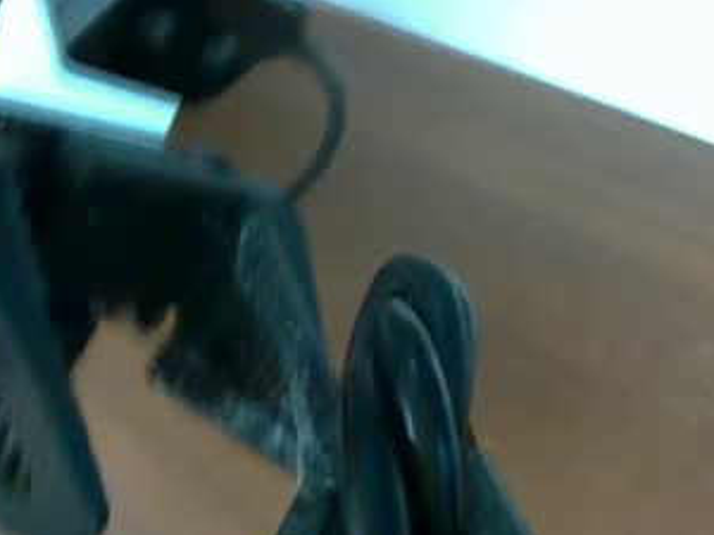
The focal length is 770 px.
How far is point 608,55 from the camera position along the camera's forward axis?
0.650 m

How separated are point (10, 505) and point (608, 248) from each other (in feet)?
1.673

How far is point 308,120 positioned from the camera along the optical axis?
2.460 ft

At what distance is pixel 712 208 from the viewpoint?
0.588m

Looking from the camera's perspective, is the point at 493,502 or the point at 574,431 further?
the point at 574,431

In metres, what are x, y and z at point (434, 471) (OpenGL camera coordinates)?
(0.008, -0.021, -0.081)

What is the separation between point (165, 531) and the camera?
1.647 ft

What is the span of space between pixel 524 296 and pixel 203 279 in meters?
0.377

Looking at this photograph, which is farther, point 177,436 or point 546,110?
point 546,110

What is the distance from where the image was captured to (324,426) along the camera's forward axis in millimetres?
205

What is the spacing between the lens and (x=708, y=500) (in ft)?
1.469

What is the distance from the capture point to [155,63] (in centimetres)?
18.6

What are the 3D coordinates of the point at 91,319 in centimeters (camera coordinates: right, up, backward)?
(-7.3, -1.4, -22.4)

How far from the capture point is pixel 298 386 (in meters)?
0.208

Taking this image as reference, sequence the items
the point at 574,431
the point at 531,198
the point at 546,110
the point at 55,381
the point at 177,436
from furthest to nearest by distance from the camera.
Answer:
the point at 546,110 > the point at 531,198 > the point at 177,436 > the point at 574,431 > the point at 55,381

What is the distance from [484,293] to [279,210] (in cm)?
37.0

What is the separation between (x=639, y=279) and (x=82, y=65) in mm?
467

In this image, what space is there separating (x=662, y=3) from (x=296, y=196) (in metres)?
0.344

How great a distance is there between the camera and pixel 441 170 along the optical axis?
26.44 inches

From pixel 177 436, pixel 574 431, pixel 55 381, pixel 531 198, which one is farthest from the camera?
pixel 531 198

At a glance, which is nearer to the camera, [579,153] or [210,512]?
[210,512]

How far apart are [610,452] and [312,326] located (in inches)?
12.98

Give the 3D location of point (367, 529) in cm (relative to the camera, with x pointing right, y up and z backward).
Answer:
(0.1, -2.4, -7.3)
